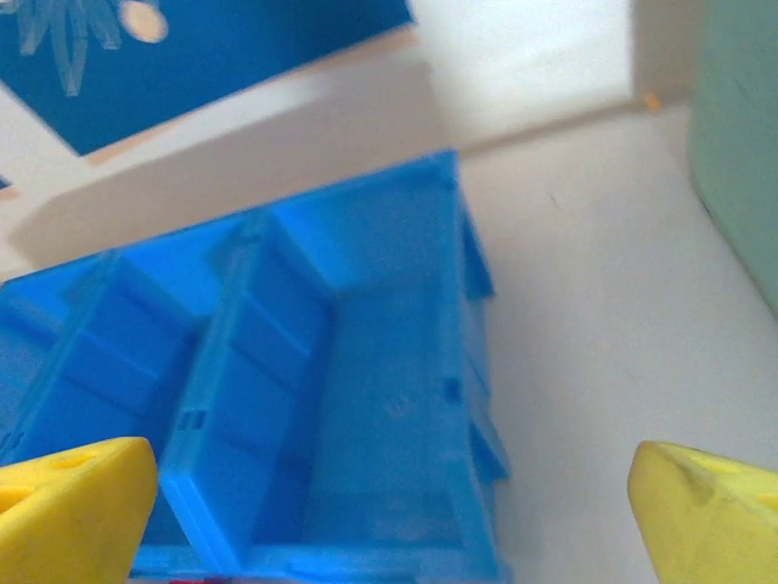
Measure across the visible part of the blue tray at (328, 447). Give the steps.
Physical span ≈ 31.4 cm
Edge pixels: (26, 407), (487, 366)
Apparent span = √((487 - 26)² + (407 - 366)²) = 463 px
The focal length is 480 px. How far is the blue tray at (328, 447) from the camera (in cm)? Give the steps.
Distance = focal length × physical span / apparent span = 480 × 31.4 / 463 = 32.6 cm
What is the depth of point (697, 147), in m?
0.323
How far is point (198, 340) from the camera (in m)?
0.466
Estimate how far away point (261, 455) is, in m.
0.290
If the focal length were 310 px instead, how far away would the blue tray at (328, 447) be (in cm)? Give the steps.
Distance = focal length × physical span / apparent span = 310 × 31.4 / 463 = 21.0 cm
